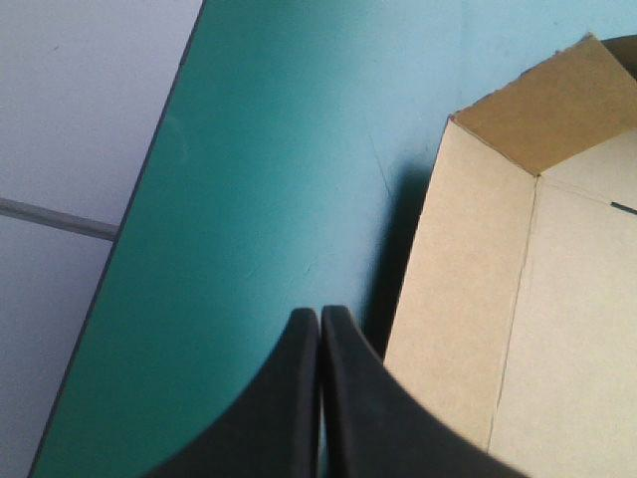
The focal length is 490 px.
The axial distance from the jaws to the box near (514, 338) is 188 mm.
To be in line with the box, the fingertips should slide 138 mm right.
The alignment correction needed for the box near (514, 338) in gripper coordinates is 138 mm right and 129 mm down.
